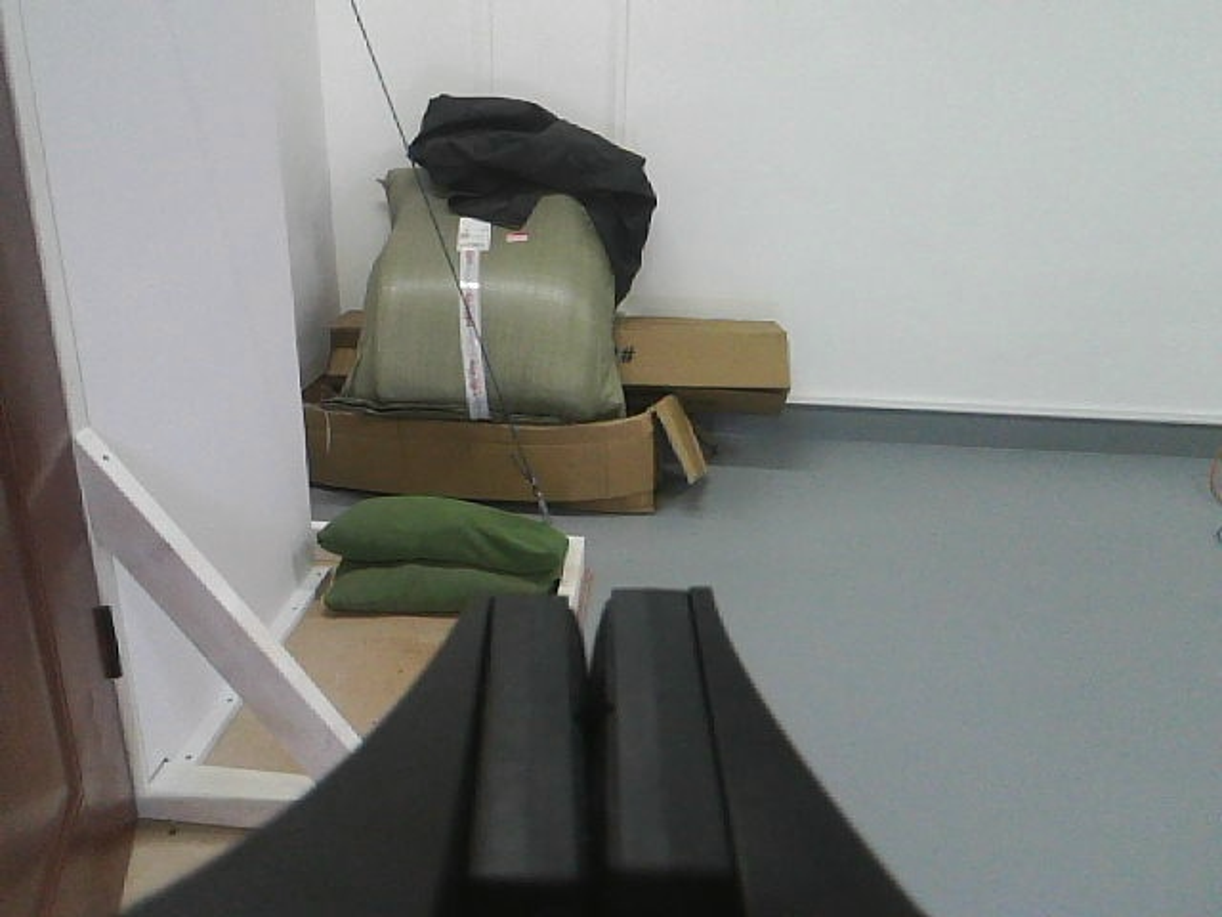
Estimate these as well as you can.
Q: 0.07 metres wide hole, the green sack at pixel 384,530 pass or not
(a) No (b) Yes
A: (a) No
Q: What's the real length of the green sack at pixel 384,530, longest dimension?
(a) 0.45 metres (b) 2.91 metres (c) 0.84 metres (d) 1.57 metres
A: (a) 0.45 metres
